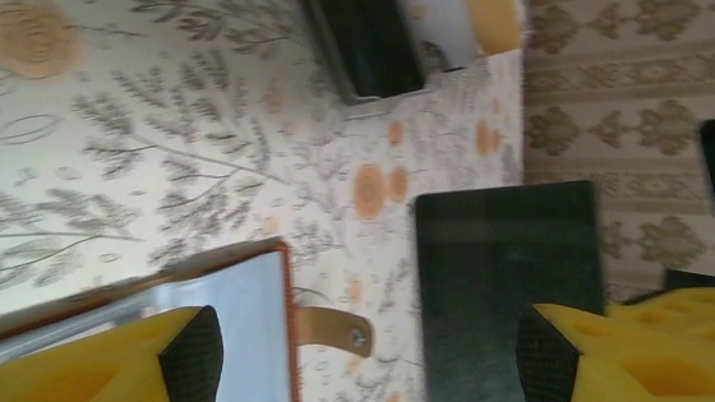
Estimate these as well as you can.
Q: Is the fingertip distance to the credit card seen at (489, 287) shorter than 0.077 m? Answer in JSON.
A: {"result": true}
